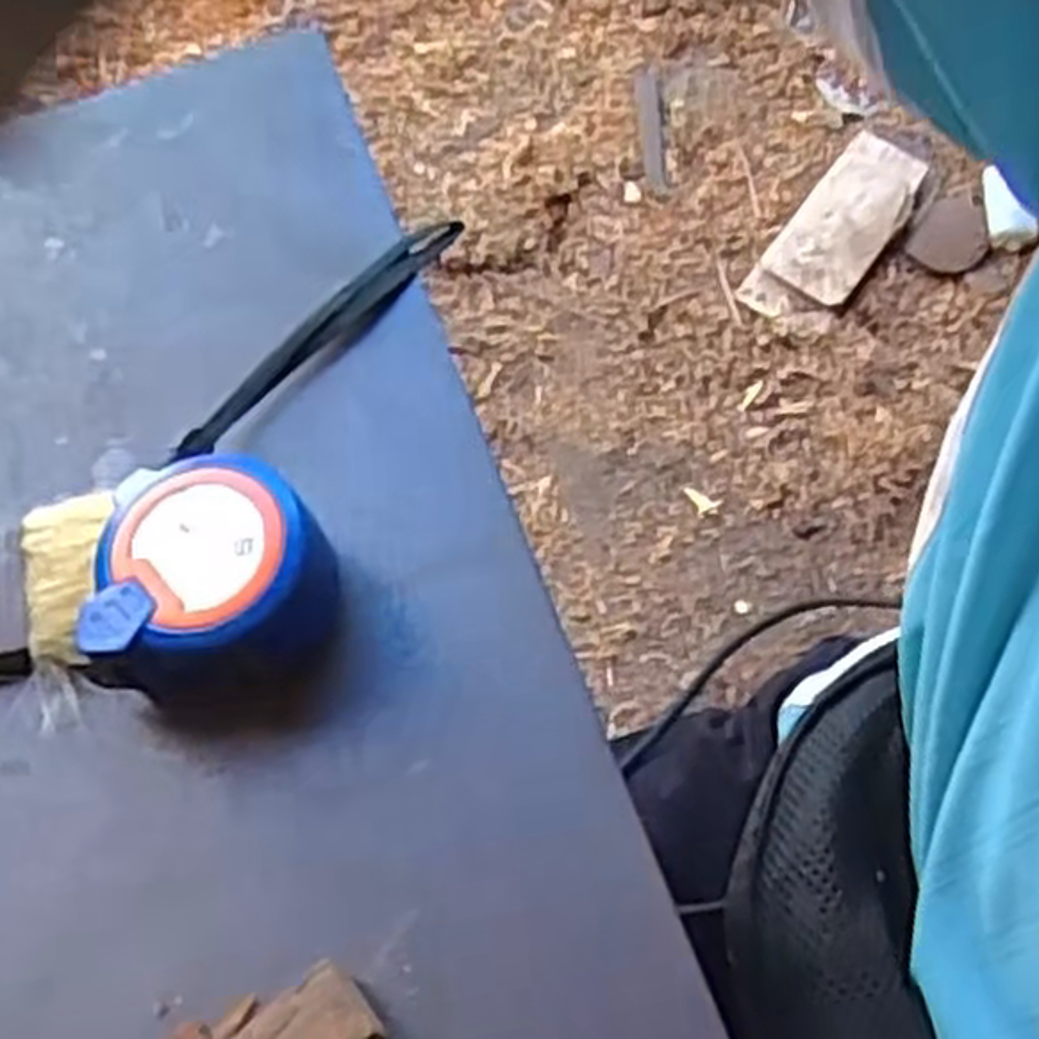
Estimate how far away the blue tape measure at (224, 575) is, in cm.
38.4
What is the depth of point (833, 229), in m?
1.330
